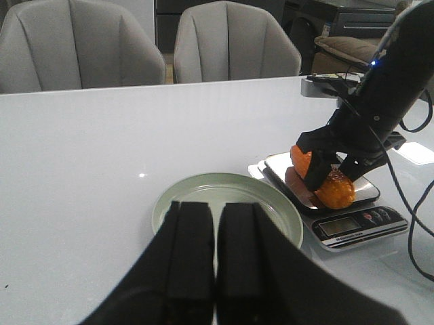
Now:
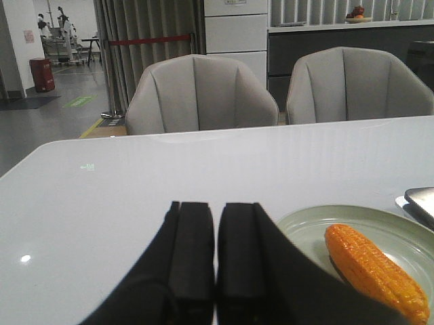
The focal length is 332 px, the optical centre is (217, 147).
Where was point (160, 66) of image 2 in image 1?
[28, 8]
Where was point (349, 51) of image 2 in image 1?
[232, 7]
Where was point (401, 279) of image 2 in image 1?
hidden
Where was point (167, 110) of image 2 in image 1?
[40, 60]
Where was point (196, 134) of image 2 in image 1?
[80, 93]
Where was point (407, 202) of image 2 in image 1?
[265, 166]
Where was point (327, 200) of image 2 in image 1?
[207, 165]
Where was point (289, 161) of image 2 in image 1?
[175, 125]
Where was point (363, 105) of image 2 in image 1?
[243, 61]
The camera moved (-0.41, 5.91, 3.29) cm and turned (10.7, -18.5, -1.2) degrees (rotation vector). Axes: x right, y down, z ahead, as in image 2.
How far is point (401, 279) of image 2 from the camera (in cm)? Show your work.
In image 1: hidden, so can't triangulate
Estimated depth ~ 29.3 cm
